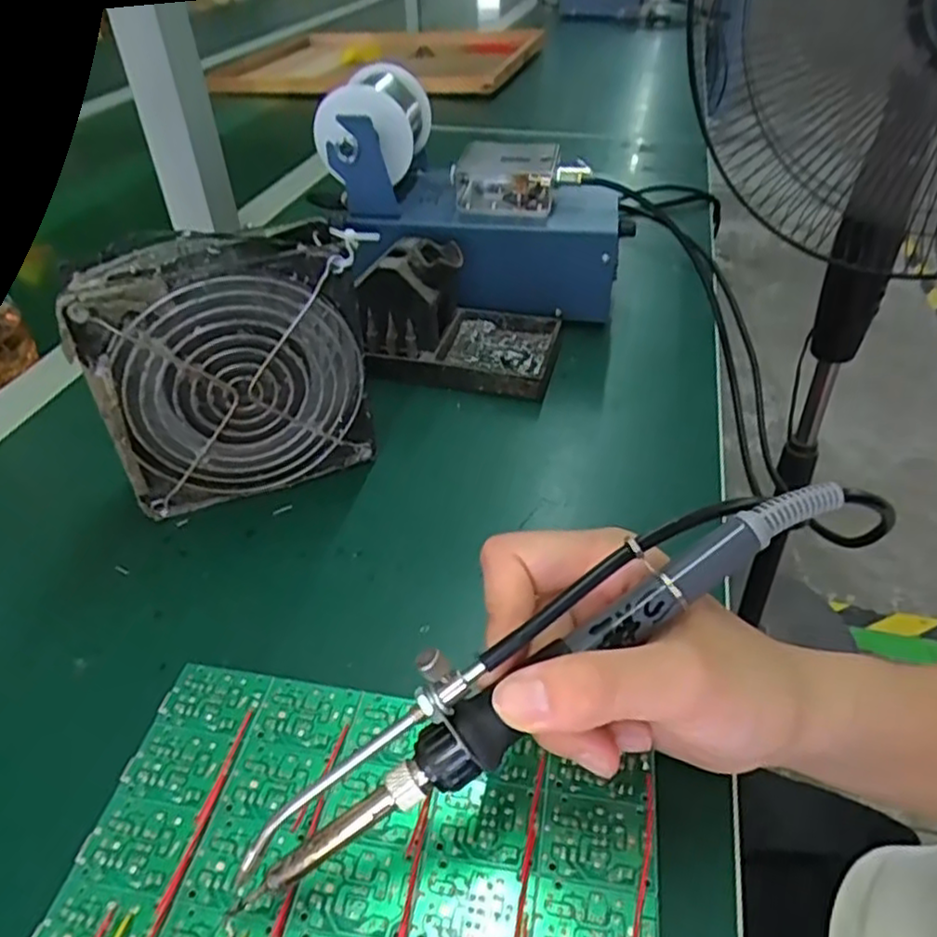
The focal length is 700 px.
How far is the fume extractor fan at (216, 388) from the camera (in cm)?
33.8
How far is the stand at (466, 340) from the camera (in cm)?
44.2
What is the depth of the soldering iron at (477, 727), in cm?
20.3
